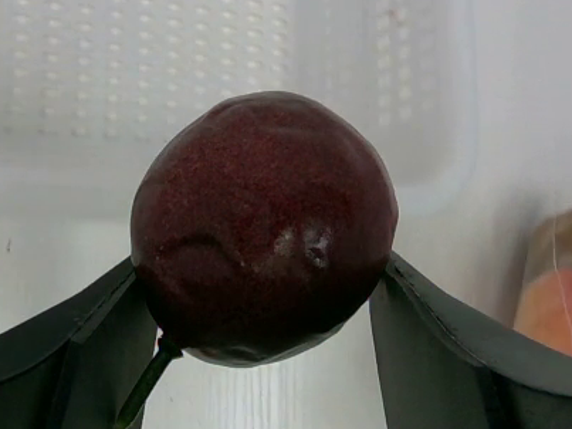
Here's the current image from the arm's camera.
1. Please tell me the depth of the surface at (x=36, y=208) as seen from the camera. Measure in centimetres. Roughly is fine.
It's 27 cm away.
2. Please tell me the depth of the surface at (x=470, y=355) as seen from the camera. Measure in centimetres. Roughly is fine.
The surface at (x=470, y=355) sits about 8 cm away.
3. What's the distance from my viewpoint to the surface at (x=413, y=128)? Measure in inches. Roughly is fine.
Its depth is about 10 in.
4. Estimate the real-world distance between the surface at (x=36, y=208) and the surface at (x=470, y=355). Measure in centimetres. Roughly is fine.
Estimated: 24 cm.
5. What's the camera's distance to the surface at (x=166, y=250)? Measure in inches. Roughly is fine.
4 in.
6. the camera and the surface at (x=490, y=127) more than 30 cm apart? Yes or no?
yes
